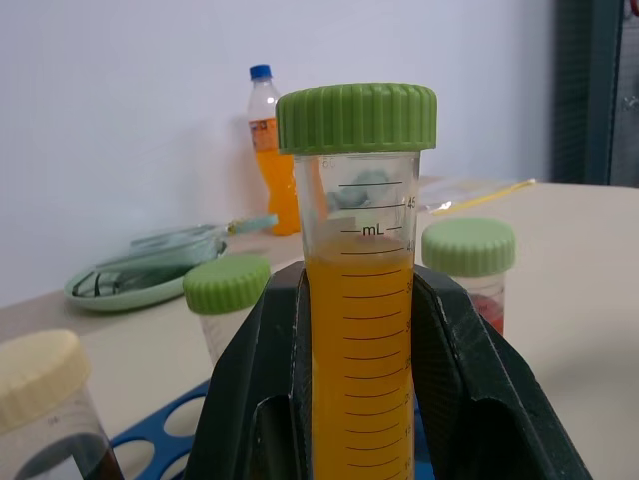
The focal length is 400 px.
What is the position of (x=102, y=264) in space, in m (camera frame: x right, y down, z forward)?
(-0.278, 0.031, 0.496)

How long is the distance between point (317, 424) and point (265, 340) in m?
0.04

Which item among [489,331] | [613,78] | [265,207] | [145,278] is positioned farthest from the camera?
[613,78]

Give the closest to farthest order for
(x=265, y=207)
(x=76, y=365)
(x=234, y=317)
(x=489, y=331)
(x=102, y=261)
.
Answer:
(x=489, y=331), (x=76, y=365), (x=234, y=317), (x=102, y=261), (x=265, y=207)

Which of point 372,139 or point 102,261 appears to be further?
point 102,261

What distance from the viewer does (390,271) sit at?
8.3 cm

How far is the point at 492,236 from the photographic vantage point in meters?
0.16

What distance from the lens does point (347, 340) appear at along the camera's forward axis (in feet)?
0.28

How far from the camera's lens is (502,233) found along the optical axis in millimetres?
157

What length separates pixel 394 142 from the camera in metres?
0.07

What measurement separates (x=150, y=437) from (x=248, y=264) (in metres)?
0.10

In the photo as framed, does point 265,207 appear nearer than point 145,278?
No

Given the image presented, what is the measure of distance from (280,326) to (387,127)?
4.1cm

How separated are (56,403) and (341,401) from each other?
82 millimetres

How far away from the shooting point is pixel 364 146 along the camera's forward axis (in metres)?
0.07

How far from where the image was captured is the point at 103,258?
0.55 m

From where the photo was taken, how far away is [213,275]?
15.8 cm

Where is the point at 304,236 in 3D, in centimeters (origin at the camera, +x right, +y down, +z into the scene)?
(-0.4, -0.1, 8.9)

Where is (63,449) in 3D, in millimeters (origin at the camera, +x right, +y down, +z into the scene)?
(-77, 62, 115)

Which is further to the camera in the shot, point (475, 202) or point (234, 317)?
point (475, 202)

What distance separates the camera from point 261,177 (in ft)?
2.19

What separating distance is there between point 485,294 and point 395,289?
0.302 feet
